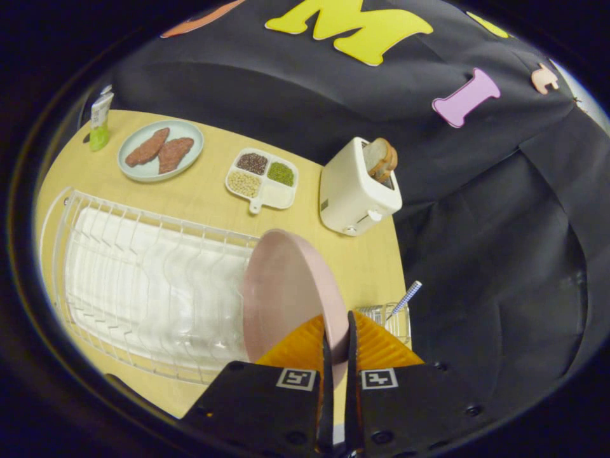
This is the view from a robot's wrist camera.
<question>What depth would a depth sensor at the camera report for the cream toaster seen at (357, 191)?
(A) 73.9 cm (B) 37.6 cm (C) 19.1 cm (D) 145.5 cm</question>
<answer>B</answer>
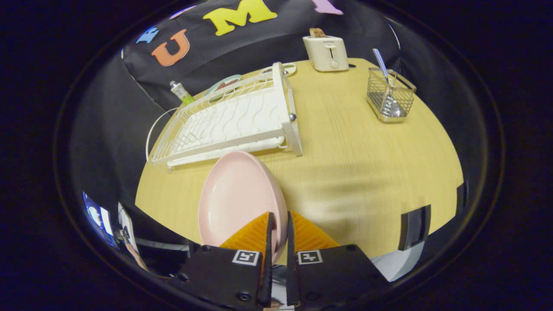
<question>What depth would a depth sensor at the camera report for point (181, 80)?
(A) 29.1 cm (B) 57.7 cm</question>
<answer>B</answer>
